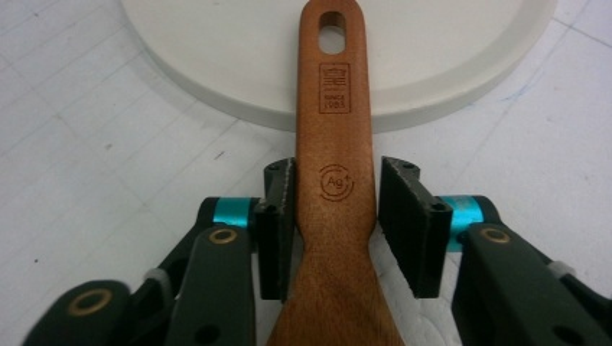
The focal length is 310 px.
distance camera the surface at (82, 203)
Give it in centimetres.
11 centimetres

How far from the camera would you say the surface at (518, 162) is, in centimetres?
12 centimetres

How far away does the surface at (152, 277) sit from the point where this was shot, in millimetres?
64 millimetres

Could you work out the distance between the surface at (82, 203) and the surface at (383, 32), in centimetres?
13 centimetres

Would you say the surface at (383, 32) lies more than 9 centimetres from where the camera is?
Yes

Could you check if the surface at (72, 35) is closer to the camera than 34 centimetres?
Yes

